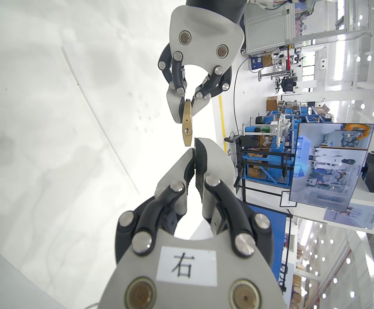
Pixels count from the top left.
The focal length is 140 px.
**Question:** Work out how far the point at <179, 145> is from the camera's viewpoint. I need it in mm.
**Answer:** 409

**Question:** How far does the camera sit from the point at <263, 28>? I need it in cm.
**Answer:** 254.2

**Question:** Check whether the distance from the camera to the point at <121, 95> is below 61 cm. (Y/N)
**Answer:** Y.

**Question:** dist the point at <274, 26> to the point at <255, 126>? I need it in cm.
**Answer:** 202.2

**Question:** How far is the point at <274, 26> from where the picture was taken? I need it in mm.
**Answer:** 2435

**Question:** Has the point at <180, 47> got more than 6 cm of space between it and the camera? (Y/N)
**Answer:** Y.

